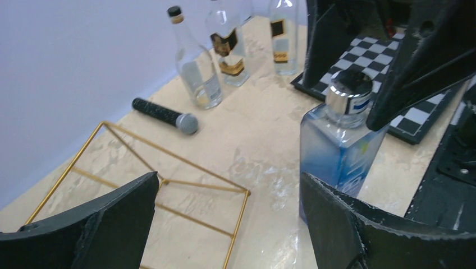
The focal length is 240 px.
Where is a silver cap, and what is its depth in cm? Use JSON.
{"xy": [349, 89], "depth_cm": 18.9}
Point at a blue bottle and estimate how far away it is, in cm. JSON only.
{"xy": [339, 143], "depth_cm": 20.6}
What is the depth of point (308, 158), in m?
0.258
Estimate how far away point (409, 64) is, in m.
0.155
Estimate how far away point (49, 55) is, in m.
0.546
